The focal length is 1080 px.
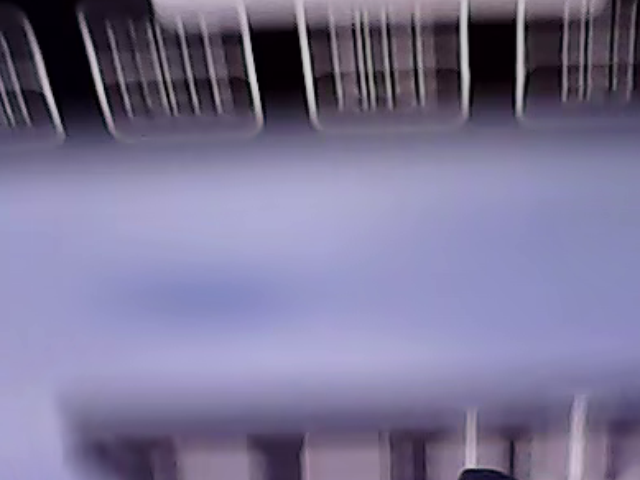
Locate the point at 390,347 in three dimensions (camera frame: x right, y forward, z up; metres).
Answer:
(0.019, 0.290, -0.029)

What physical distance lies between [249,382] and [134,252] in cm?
5.2

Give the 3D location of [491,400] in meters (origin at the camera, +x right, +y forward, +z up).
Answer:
(0.048, 0.300, -0.045)

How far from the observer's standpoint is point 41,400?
0.305 metres

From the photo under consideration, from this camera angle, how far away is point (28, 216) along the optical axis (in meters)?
0.267

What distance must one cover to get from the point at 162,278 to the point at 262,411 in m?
0.054

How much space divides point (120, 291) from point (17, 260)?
2.7cm

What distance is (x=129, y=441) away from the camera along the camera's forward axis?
315 mm

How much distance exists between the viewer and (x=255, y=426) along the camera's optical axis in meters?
0.310

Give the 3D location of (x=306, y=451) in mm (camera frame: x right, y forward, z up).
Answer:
(-4, 316, -62)

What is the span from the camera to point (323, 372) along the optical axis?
0.296 metres

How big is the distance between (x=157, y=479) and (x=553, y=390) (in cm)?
12.2

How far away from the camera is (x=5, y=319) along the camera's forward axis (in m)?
0.287

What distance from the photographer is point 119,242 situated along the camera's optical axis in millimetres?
272

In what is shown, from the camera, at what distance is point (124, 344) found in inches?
11.49

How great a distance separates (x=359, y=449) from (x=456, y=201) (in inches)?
3.61

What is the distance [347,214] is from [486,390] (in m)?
0.071

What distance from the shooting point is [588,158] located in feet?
0.829
